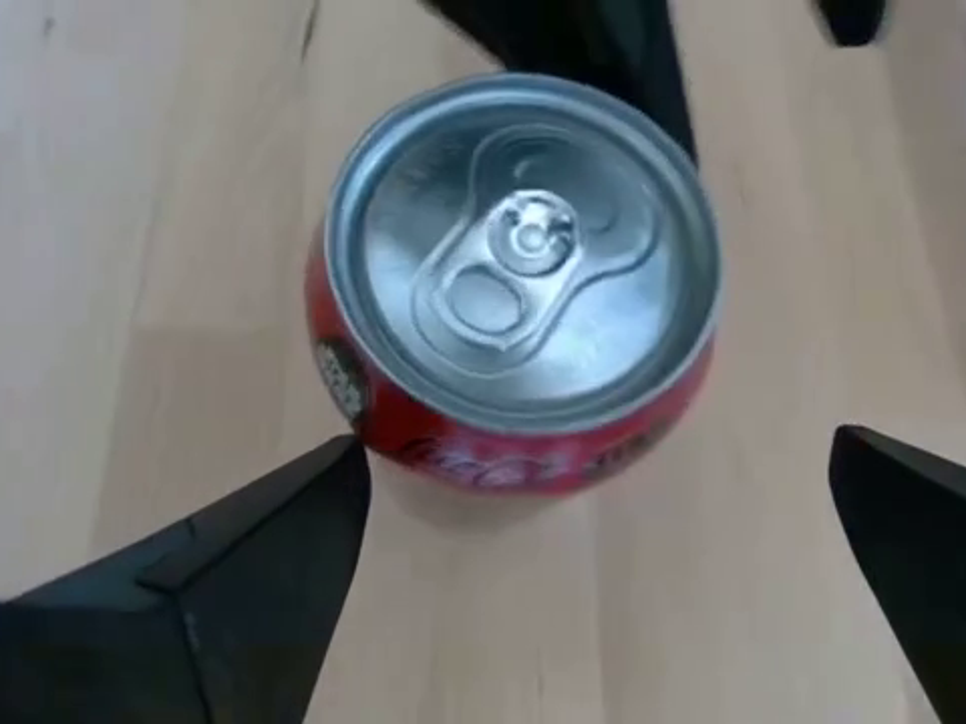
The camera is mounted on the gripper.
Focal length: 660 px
Is the red canned beverage higher or lower than the gripper's aim point in the wrist camera, and by what distance? Use a full sentence.
Answer:
In the wrist view, the vertical jog that puts the tool tip in line with the red canned beverage is 31 mm up.
What's the left-right separation from the fingertips to the red canned beverage? Use a full sentence.
Answer:
Measured sideways from the fingers, the position of the red canned beverage is 15 mm to the left.
